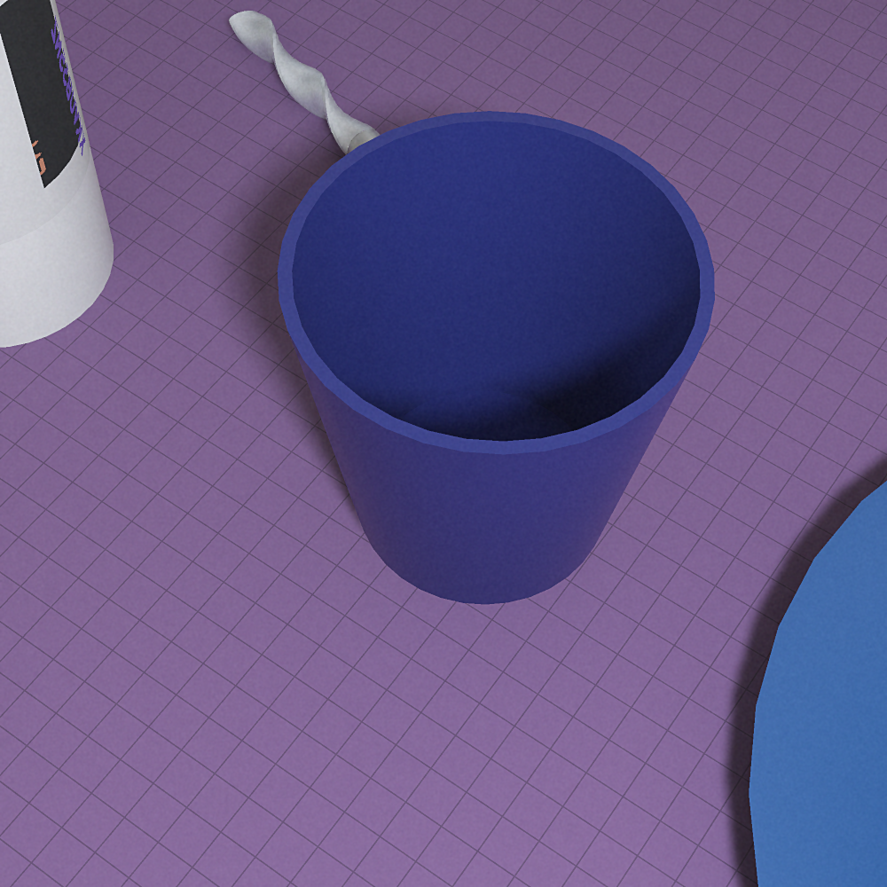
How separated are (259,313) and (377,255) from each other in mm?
75

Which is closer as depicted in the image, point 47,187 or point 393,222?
point 393,222

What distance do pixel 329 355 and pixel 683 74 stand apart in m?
0.18

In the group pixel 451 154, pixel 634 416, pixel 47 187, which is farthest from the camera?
pixel 47 187

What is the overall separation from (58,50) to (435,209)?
0.10 meters

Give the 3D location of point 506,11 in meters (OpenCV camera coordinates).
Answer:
(0.019, -0.134, 0.506)

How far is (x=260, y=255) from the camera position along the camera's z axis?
0.45 metres

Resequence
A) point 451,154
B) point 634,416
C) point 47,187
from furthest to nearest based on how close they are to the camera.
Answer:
point 47,187, point 451,154, point 634,416

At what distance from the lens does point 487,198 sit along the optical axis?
37.6 cm

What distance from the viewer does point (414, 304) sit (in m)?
0.39

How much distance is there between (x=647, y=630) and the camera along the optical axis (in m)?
0.39

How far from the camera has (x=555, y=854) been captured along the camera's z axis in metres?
0.36

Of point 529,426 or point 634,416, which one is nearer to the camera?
point 634,416

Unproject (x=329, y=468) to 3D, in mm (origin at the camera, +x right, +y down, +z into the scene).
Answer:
(-29, 6, 414)

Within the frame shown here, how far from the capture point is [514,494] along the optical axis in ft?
1.09

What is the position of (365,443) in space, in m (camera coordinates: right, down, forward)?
(-0.016, 0.000, 0.330)

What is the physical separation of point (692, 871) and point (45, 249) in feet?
0.71

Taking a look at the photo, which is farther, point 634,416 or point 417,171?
point 417,171

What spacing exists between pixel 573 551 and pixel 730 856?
76 mm

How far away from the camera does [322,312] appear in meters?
0.36

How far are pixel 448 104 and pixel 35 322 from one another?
5.51 inches

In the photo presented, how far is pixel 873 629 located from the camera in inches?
14.76

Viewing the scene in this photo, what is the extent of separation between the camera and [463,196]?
0.38 meters
